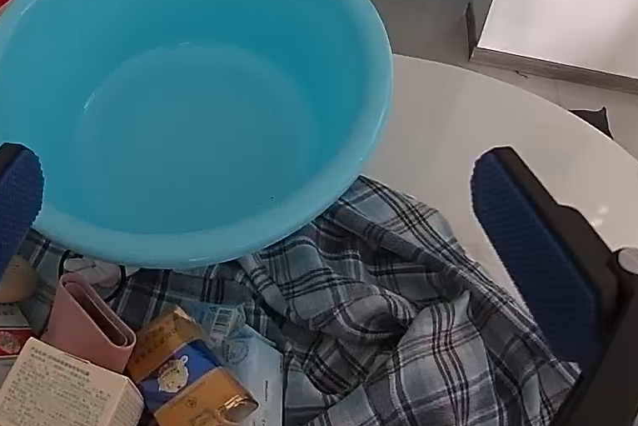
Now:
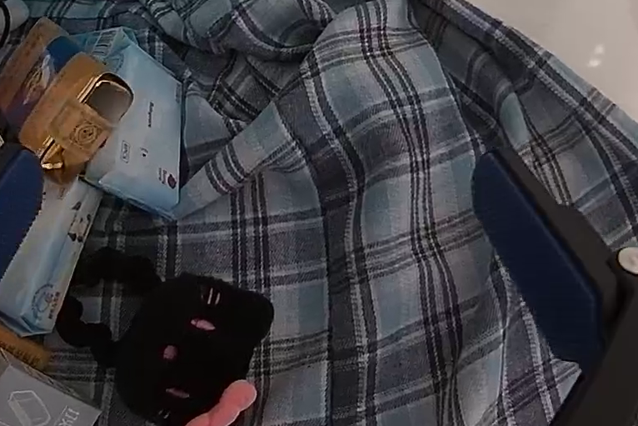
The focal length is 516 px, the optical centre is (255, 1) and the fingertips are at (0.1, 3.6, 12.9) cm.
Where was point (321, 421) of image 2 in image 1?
out of view
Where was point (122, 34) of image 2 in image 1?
[239, 318]
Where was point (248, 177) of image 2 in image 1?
out of view
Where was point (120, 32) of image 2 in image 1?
[237, 315]
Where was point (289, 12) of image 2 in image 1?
[378, 310]
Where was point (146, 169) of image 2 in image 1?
out of view
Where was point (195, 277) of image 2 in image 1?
out of view
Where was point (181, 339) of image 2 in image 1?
out of view
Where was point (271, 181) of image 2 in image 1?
out of view
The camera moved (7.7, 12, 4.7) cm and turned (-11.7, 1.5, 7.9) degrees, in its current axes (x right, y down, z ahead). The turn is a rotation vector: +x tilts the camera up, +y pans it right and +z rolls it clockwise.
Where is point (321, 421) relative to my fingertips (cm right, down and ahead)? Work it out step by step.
Same point in image 1: out of view, so can't triangulate
Estimated depth: about 15.3 cm
Right of the camera: about 2.7 cm
Down from the camera: about 16.7 cm
From the fingertips = (right, down, depth) - fingertips = (2.7, 16.7, 15.3) - (0.1, 3.6, 12.9) = (2.6, 13.1, 2.4) cm
Would closing now pinch that exact spot? no
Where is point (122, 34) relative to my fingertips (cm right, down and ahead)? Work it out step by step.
Same point in image 1: (239, 318)
Lens distortion: too large to triangulate
Estimated depth: about 26.4 cm
Right of the camera = (x - centre x) * depth / focal length = (122 - 255) * 26.4 / 516 = -6.8 cm
Down from the camera = (y - centre y) * depth / focal length = (34 - 1) * 26.4 / 516 = 1.7 cm
From the fingertips = (right, down, depth) - fingertips = (-6.8, 1.7, 26.4) - (0.1, 3.6, 12.9) = (-6.9, -1.9, 13.5) cm
Would closing now pinch that exact spot? no
